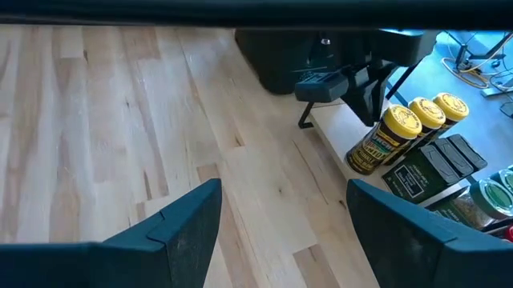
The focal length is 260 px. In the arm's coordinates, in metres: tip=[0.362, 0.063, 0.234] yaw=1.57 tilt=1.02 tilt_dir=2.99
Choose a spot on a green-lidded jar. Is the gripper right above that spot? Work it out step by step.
Green-lidded jar: pixel (479, 205)
Spot straight below the gripper: (220, 284)
Error right in the picture ≈ 0.263 m
Error up in the picture ≈ 0.066 m
Picture right, in the arm's axes = (cos(yaw), sin(yaw)) = (cos(1.57), sin(1.57)) = (0.001, 1.000)
Picture up, in the arm's axes = (-sin(yaw), cos(yaw)) = (-1.000, 0.001)
Move = error right × picture right + error up × picture up = 0.263 × (0.001, 1.000) + 0.066 × (-1.000, 0.001) = (-0.066, 0.263) m
Target = tip + move = (0.362, 0.063) + (-0.066, 0.263) = (0.296, 0.326) m
Length of the move = √((-0.066)² + 0.263²) = 0.271 m
Lined up (within 0.02 m)? 0.271 ≥ 0.02, so no
